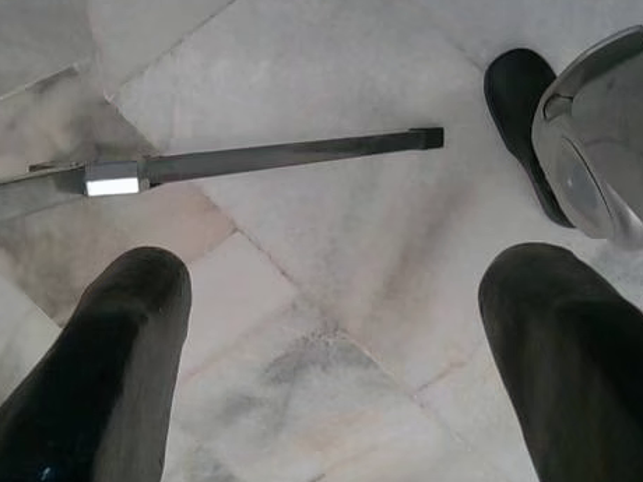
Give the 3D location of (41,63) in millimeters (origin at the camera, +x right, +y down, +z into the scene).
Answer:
(-345, -219, 667)

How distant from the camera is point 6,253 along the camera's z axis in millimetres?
748

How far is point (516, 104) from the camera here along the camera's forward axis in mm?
551

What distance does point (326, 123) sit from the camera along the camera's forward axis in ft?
2.04

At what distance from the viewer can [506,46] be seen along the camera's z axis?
1.883ft

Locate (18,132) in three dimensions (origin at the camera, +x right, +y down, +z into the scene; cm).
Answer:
(-39.0, -14.1, 69.6)

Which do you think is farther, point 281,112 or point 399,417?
point 399,417

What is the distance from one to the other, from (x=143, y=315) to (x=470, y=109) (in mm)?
567

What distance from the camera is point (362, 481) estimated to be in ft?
2.36

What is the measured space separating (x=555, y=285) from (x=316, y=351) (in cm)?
61.6

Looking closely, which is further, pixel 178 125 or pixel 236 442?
pixel 236 442

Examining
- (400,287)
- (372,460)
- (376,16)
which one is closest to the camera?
(376,16)

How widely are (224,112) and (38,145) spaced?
0.850ft

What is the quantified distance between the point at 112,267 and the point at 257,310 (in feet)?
1.99

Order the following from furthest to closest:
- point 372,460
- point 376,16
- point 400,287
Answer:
point 372,460
point 400,287
point 376,16

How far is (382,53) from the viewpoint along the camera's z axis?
59.5cm

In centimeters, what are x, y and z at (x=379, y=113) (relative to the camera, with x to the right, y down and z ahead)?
(6.2, -13.8, 60.9)

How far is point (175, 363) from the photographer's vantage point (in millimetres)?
93

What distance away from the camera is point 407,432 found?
2.266 feet

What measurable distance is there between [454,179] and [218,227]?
0.922 ft

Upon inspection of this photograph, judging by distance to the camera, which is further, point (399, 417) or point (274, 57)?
point (399, 417)

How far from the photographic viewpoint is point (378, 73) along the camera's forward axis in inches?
23.63

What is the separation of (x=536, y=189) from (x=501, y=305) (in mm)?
533
